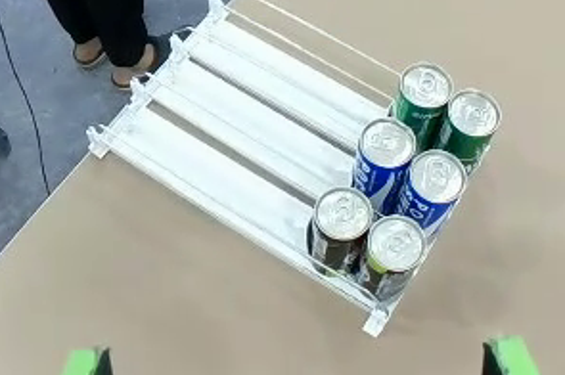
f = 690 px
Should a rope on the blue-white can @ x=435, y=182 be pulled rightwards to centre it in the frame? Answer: no
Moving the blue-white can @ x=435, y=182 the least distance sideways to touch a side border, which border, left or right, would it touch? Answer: right
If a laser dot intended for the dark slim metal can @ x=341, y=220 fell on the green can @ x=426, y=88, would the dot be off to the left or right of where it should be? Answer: right
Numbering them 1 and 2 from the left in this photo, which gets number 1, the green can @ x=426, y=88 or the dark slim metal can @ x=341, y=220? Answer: the dark slim metal can
